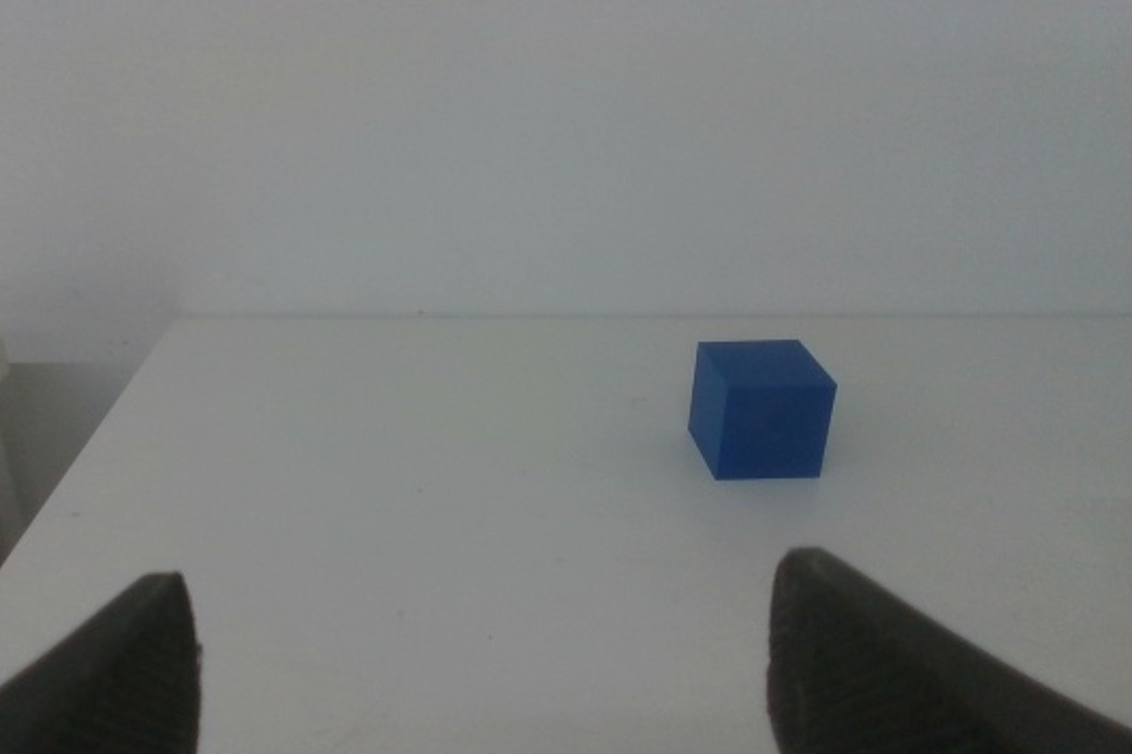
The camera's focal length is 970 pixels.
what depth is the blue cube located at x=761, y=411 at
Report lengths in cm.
44.6
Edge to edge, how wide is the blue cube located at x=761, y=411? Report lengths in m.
0.067
